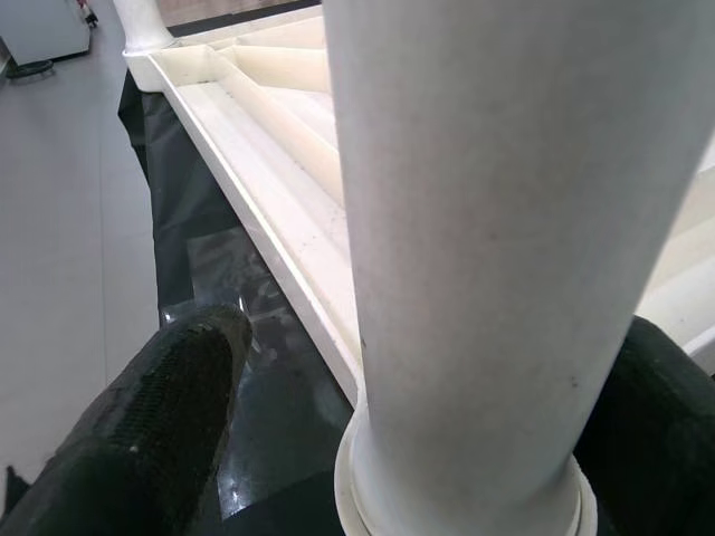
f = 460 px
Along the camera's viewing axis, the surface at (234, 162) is 28.0 centimeters out.
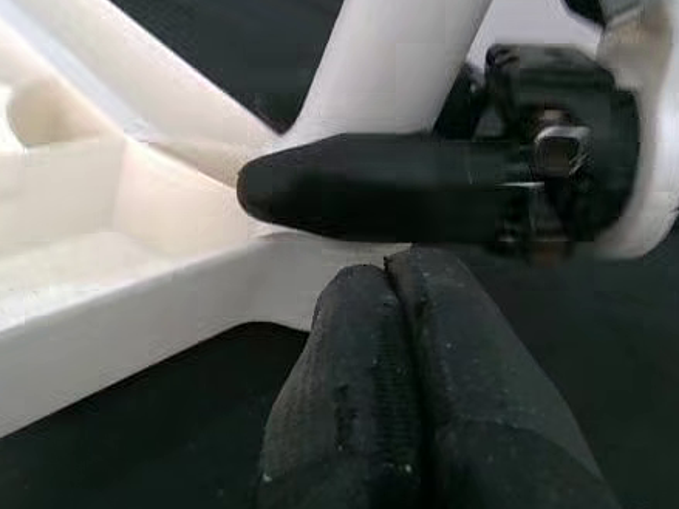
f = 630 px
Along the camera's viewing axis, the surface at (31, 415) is 16.6 centimeters out.
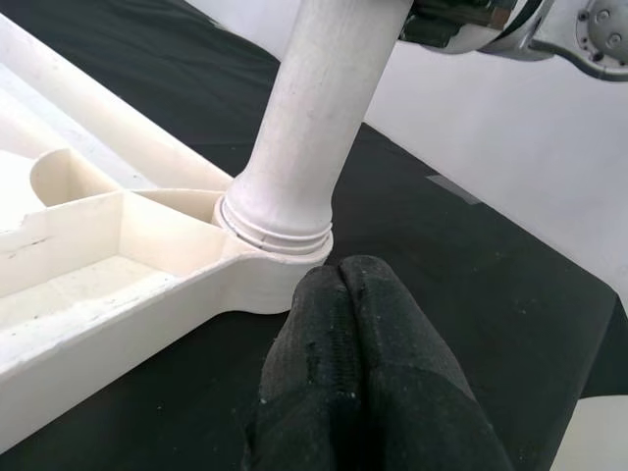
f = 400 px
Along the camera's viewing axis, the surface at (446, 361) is 6.3 centimeters out.
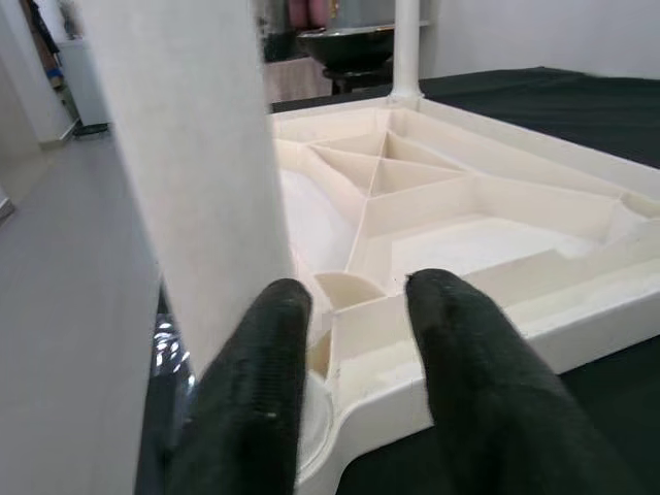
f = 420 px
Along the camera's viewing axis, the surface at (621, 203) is 24.6 centimeters out.
